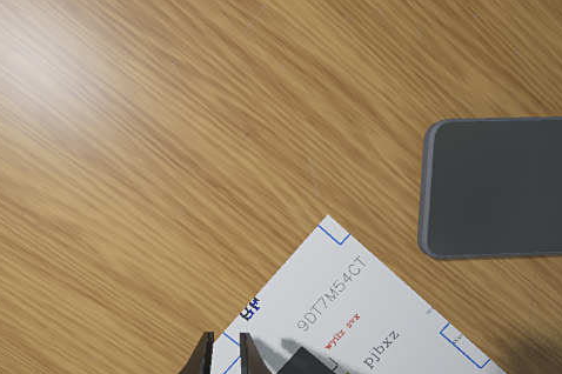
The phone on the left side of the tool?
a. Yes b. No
b

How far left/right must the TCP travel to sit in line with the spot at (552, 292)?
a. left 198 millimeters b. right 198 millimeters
b

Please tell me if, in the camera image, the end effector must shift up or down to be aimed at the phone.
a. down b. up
b

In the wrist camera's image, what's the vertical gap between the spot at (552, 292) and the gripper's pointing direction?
up 8 millimeters

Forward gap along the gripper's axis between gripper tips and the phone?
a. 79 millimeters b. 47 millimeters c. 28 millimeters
c

